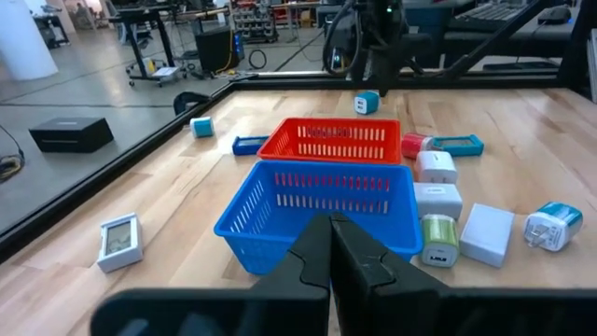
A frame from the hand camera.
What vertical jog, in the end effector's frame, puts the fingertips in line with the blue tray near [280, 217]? Down by 10.0 centimeters.
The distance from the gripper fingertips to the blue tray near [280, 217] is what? 21.6 centimeters.
